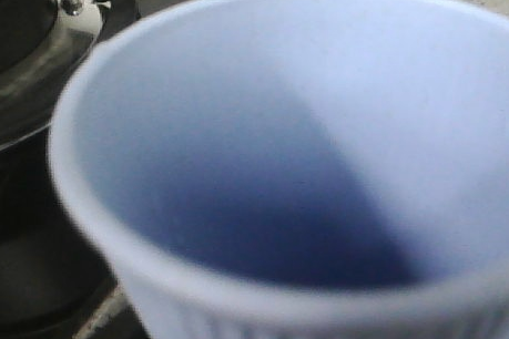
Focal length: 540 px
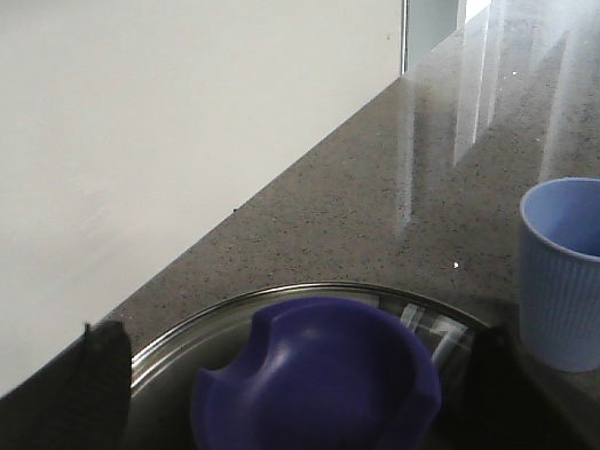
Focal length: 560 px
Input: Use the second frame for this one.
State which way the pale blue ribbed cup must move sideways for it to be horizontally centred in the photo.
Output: Left
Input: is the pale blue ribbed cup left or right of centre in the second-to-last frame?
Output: Right
